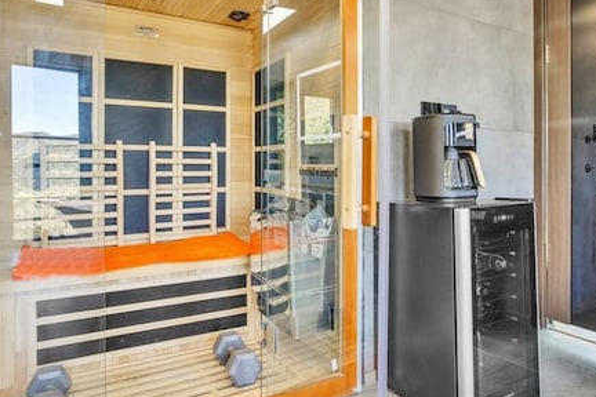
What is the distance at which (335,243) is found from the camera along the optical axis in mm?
2104

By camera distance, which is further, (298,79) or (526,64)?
(526,64)

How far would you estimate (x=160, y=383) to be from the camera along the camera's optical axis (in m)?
2.13

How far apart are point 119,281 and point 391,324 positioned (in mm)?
1640

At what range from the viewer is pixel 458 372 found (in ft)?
5.78

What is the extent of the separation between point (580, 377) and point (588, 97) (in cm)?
176

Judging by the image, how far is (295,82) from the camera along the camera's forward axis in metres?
2.19

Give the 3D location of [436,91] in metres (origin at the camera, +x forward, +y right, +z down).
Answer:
(2.30, 0.80, -0.64)

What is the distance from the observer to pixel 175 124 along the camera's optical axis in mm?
3332

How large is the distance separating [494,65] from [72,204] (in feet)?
9.52

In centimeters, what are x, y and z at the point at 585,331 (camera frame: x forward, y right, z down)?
(281, 184, 84)

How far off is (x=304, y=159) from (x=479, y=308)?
1.08 meters

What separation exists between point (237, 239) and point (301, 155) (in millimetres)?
1549

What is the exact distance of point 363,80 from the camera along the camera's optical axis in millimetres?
1925

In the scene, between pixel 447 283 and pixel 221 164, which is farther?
pixel 221 164

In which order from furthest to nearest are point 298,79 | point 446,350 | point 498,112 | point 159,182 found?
point 159,182 > point 498,112 > point 298,79 > point 446,350

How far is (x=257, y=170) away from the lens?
352cm

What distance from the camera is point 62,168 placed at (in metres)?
2.15

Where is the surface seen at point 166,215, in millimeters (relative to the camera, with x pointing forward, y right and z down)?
(3379, -1216, 151)

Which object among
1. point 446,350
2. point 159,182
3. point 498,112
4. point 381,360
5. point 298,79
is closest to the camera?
point 381,360

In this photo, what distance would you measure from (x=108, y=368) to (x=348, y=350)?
142 centimetres

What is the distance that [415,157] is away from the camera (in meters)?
2.03

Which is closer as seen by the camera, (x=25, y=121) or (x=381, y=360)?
(x=381, y=360)
